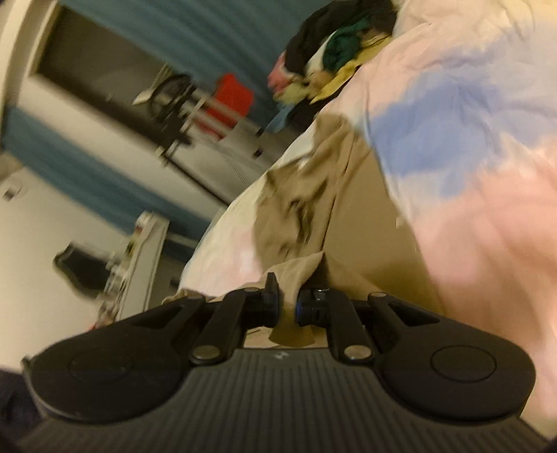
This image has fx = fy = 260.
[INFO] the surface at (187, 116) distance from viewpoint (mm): 1017
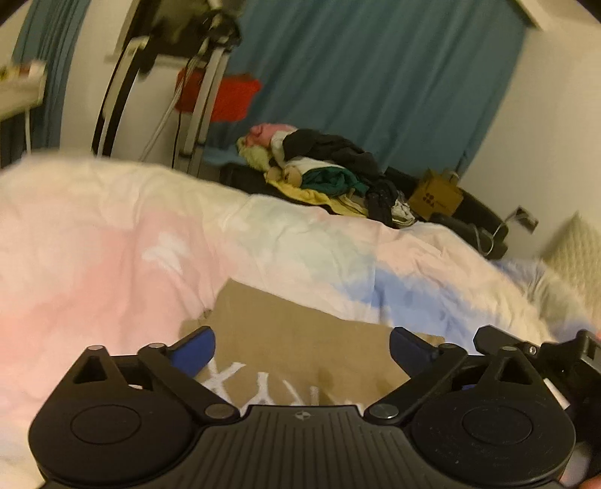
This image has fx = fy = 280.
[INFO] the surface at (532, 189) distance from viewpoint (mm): 1246
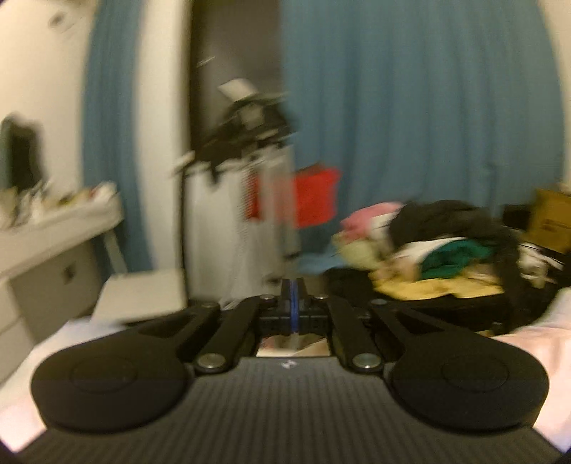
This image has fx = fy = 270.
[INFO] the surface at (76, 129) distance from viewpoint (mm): 1205
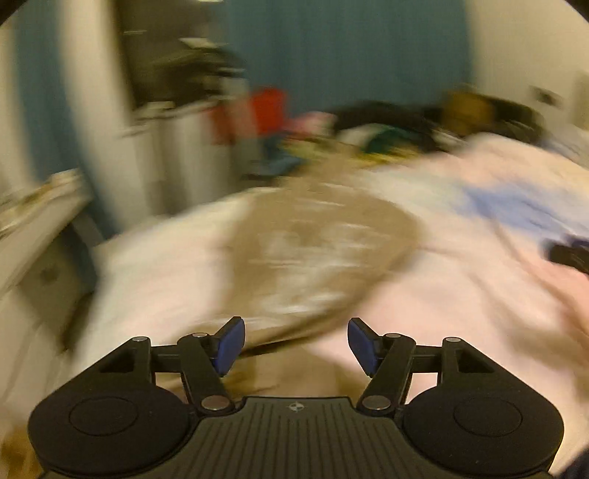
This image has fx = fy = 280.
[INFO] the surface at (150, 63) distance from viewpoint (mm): 1156
